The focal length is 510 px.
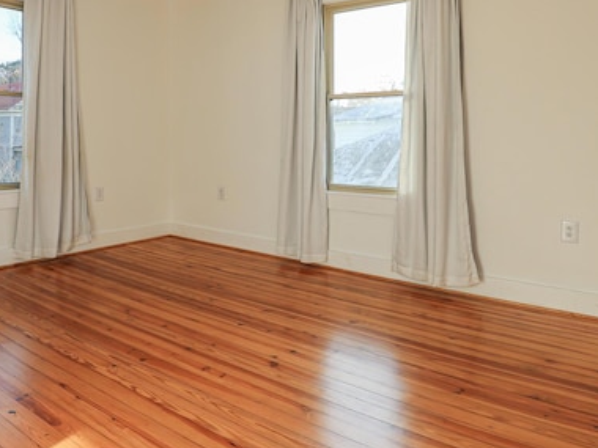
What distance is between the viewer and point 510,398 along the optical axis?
238 centimetres

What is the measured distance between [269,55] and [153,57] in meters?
1.38

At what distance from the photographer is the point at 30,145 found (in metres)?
4.02

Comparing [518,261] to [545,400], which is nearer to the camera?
[545,400]

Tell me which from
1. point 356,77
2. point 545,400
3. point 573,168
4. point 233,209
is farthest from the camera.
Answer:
point 233,209

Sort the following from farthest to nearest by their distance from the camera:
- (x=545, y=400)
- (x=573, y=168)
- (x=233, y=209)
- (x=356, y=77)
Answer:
(x=233, y=209), (x=356, y=77), (x=573, y=168), (x=545, y=400)

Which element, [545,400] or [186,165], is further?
[186,165]

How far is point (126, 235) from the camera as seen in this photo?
507 centimetres

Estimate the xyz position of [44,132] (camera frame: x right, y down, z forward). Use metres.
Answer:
(-2.16, -0.77, 4.09)

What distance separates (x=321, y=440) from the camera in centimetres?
196

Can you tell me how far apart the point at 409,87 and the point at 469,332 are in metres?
1.80

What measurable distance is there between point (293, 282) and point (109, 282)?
1405 mm

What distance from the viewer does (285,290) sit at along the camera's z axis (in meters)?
3.81

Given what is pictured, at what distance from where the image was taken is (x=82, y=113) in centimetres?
448

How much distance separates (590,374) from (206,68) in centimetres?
404

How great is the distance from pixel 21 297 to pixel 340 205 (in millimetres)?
2539

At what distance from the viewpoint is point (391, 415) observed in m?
2.17

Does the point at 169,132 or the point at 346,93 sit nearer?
the point at 346,93

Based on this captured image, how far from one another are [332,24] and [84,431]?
11.9ft

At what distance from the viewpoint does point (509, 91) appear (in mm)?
3600

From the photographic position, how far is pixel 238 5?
4765 mm

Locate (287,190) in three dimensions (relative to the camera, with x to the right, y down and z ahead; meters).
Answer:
(-0.12, -0.30, 4.51)

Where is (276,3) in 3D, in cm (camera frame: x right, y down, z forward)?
(-21, -201, 452)
